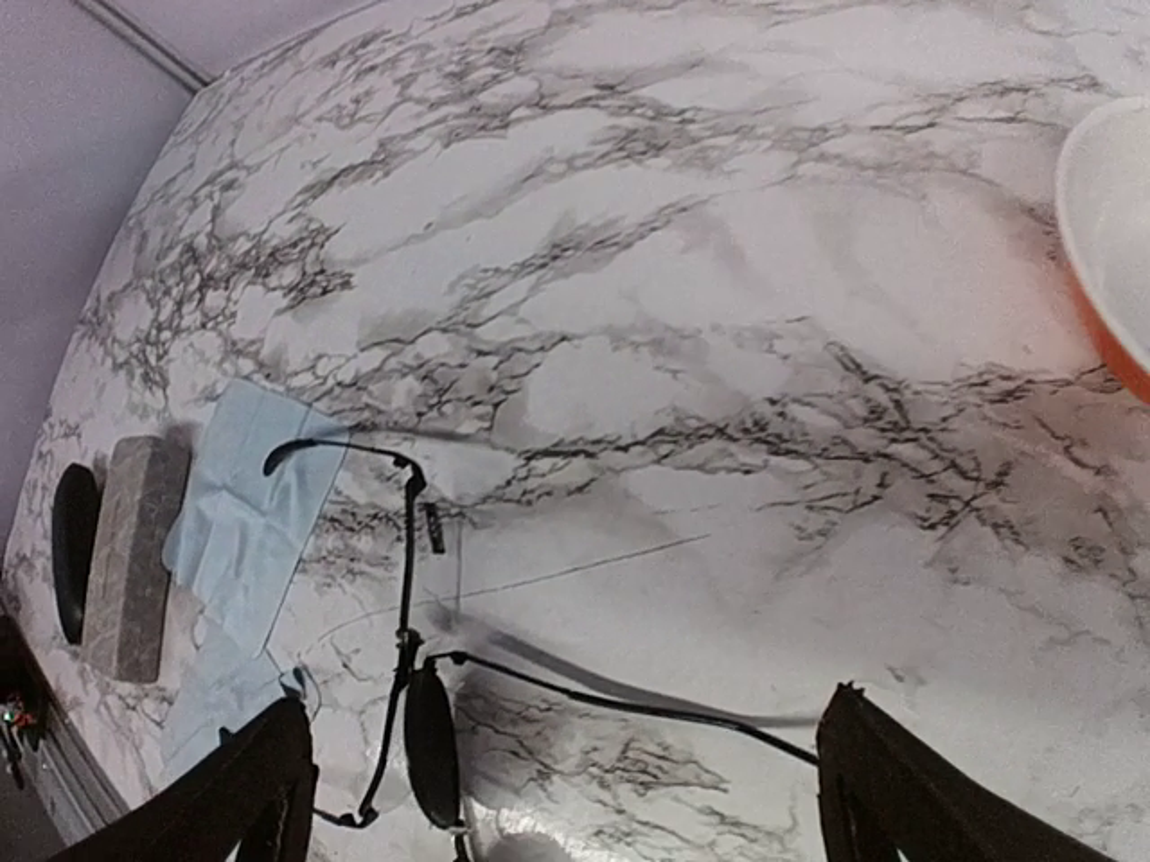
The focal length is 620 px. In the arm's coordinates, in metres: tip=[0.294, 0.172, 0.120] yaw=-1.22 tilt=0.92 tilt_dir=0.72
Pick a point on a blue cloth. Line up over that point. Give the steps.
Blue cloth: pixel (245, 521)
Going straight down, the gripper lands at: (710, 696)
Error right in the image ≈ -0.249 m
Error up in the image ≈ 0.083 m
Image right, in the arm's axes = (cos(yaw), sin(yaw)) = (cos(-1.22), sin(-1.22)) = (0.344, -0.939)
Image up, in the arm's axes = (-sin(yaw), cos(yaw)) = (0.939, 0.344)
Move = error right × image right + error up × image up = -0.249 × (0.344, -0.939) + 0.083 × (0.939, 0.344) = (-0.008, 0.262) m
Target = tip + move = (0.294, 0.172) + (-0.008, 0.262) = (0.286, 0.434) m
Distance to move = √((-0.008)² + 0.262²) = 0.262 m
Lined up before moving (within 0.02 m)? 0.262 ≥ 0.02, so no
